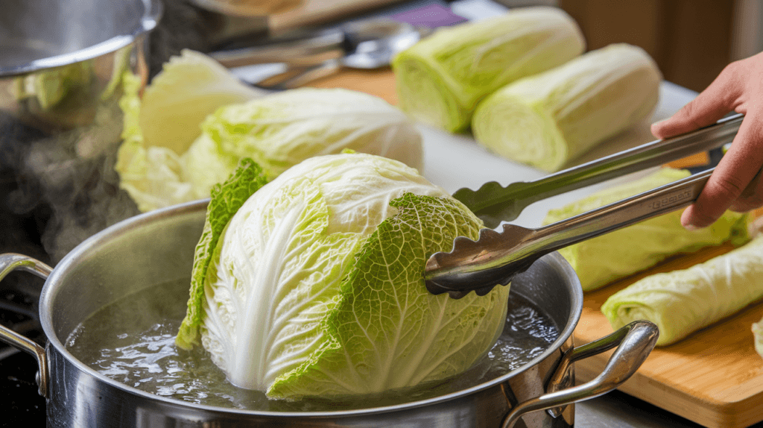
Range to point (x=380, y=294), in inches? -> 21.9
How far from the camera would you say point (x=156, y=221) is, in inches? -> 26.5
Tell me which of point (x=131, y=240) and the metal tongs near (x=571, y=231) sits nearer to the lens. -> metal tongs near (x=571, y=231)
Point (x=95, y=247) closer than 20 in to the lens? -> No
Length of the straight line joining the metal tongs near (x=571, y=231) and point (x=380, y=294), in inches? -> 4.0
